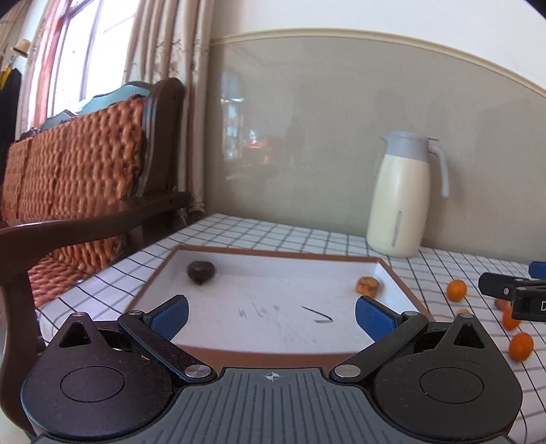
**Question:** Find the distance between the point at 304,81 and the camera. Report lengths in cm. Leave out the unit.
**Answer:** 59.1

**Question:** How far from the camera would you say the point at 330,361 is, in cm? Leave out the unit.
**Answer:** 19.5

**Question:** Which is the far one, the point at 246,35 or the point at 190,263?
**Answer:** point at 246,35

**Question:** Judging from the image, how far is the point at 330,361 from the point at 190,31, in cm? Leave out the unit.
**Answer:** 87.4

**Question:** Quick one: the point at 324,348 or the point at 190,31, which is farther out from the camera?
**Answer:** point at 190,31

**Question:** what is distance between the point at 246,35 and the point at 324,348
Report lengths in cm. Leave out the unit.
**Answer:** 80.2

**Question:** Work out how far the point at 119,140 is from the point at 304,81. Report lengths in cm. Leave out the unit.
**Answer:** 53.3

